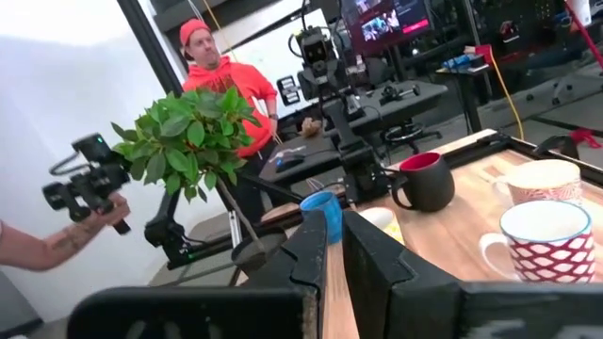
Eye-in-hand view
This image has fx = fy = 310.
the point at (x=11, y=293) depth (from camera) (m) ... 2.7
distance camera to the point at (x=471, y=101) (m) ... 2.6
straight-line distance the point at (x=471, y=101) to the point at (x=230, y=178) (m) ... 2.5
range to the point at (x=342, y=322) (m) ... 0.5
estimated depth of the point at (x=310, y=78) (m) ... 0.6
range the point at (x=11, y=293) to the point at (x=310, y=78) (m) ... 3.6
